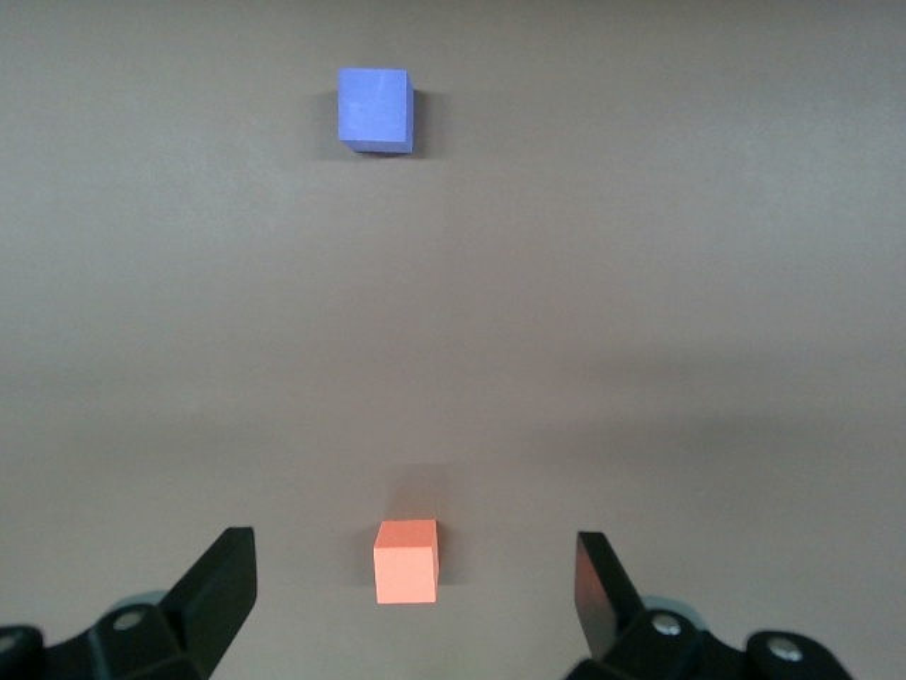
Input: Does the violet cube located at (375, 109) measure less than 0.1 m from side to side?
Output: Yes
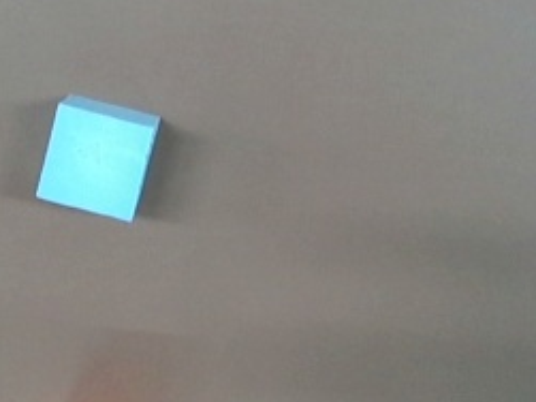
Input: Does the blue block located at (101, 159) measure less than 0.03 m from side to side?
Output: No
